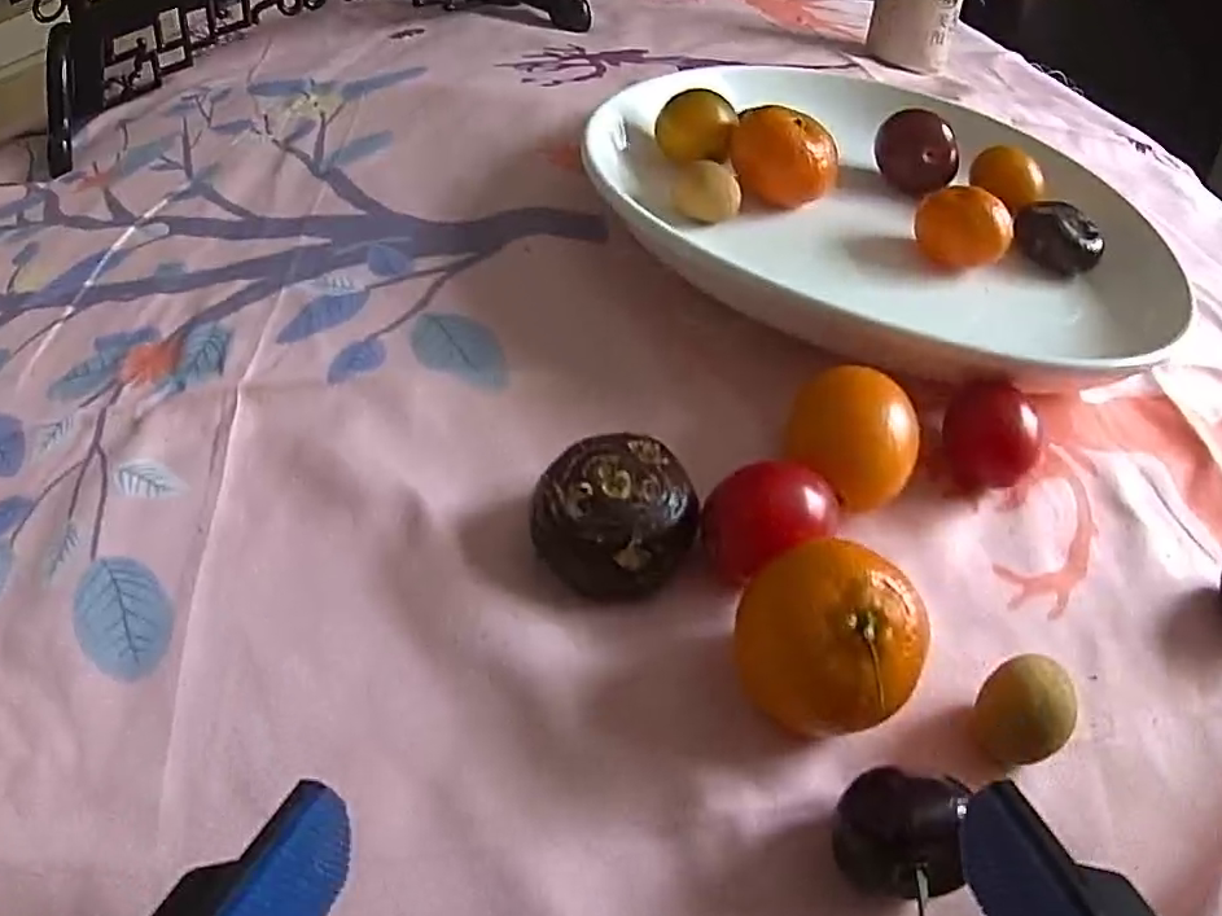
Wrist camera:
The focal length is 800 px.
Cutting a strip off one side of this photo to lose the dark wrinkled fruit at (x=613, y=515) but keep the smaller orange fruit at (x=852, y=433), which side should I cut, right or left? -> left
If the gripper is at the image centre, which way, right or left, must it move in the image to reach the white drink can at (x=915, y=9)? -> right
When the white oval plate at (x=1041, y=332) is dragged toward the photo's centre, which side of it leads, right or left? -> left
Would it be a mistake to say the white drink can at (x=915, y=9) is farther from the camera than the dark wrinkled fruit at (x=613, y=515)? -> no
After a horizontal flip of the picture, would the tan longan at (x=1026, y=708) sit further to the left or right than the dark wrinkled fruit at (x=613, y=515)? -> left
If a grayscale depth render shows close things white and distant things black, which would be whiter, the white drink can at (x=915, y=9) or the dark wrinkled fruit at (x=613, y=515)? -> the dark wrinkled fruit
